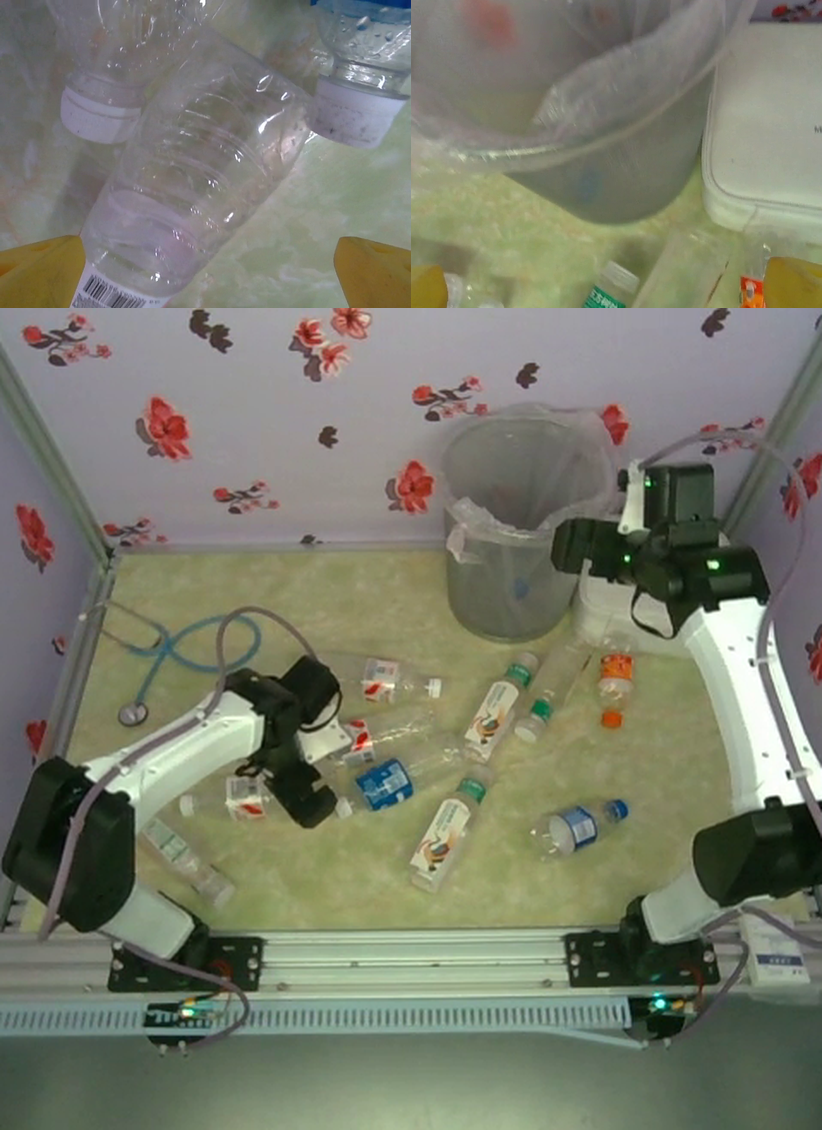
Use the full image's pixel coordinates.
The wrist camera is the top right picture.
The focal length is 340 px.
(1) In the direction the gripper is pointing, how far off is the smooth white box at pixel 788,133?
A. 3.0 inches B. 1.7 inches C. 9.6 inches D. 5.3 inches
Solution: C
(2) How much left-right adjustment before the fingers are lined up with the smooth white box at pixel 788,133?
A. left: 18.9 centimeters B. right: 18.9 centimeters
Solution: B
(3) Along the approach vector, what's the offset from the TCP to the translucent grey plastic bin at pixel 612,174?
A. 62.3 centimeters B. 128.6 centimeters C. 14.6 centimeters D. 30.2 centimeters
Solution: C
